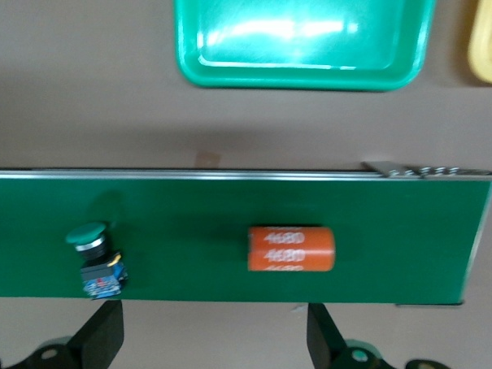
Relative to the green button seen at 87,233, does the gripper go toward or away from it when sliding slightly left in the camera's view?

toward

Which way should the yellow tray seen at 483,42 slide to get farther from the centre of the photo, left or right?

right

If I put my fingers on the left side of the orange cylinder seen at 295,248, from the camera's view, are they between the orange cylinder seen at 295,248 and the green button seen at 87,233?

yes

